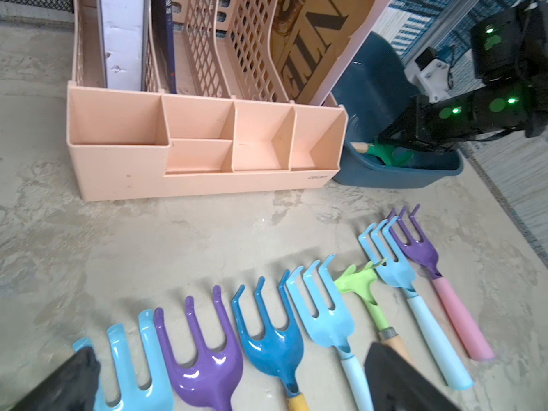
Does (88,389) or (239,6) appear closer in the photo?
(88,389)

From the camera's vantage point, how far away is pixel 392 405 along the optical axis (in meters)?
0.09

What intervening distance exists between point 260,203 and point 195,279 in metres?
0.13

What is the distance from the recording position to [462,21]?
28.57 inches

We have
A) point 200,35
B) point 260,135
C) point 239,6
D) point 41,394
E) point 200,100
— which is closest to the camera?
point 41,394

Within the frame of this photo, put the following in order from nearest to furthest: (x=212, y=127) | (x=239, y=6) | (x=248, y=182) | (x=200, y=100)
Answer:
(x=200, y=100)
(x=212, y=127)
(x=248, y=182)
(x=239, y=6)

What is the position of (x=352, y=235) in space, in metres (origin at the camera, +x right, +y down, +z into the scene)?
(0.109, 0.040, 0.415)

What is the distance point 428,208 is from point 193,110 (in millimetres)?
436

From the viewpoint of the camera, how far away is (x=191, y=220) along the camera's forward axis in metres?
0.32

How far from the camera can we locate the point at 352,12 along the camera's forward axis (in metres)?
0.29

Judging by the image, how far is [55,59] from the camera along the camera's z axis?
34.1cm

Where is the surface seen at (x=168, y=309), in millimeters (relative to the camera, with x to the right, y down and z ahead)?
(-106, 97, 263)

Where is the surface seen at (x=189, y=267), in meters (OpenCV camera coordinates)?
(-0.094, 0.063, 0.290)

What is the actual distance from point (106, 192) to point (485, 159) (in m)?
0.82

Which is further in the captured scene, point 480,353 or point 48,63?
point 480,353

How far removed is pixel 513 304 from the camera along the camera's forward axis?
1.621ft

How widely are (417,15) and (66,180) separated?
0.78 m

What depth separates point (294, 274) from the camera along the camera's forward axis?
1.054 ft

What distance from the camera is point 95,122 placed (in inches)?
10.01

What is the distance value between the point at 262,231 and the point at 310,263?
0.07 metres

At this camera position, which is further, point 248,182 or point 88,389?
point 248,182

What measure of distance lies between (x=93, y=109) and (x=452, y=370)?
0.48m

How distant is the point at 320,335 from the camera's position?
0.31 m
